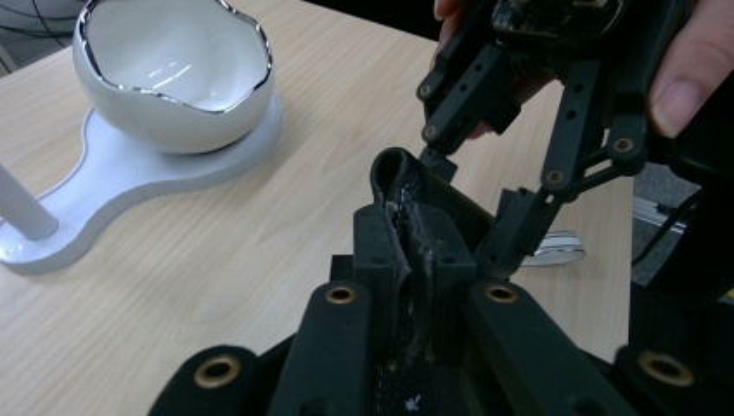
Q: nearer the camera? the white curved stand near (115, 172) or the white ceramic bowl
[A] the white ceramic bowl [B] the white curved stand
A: B
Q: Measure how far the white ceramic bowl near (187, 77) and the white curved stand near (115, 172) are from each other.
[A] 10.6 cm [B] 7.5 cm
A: A
